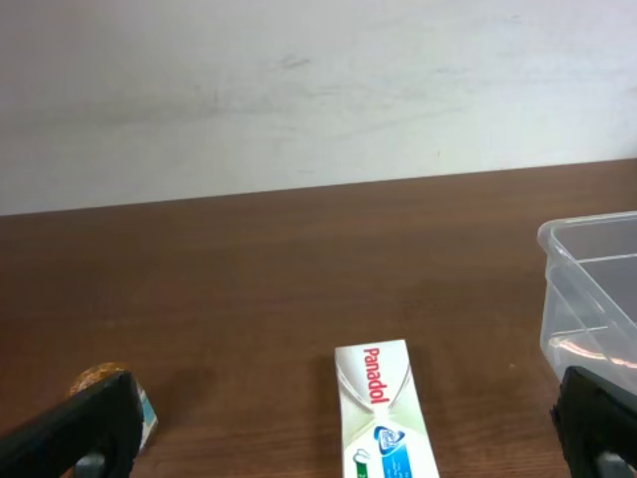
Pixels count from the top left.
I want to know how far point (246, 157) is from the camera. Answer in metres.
Roughly 0.600 m.
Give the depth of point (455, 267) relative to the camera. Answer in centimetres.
Maybe 41.3 cm.
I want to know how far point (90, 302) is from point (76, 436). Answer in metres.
~0.398 m
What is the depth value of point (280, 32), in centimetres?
It's about 52.4 cm away.
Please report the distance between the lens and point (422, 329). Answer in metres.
About 0.344 m from the camera.
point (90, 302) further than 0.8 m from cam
No
